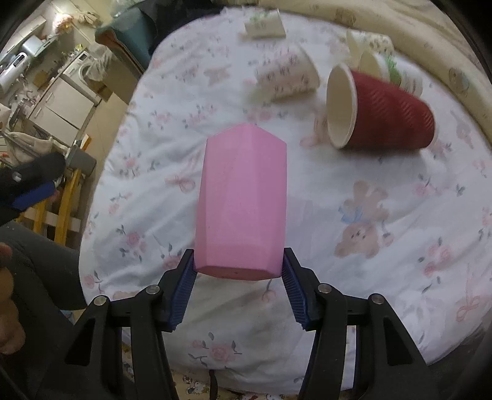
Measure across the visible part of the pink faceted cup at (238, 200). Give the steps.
Physical size ≈ 5.2 cm
Edges: (198, 197), (286, 205)
Apparent size = sqrt((286 - 198)^2 + (205 - 197)^2) = 88 px
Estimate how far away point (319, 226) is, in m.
0.157
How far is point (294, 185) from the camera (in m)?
0.177
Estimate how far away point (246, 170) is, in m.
0.104
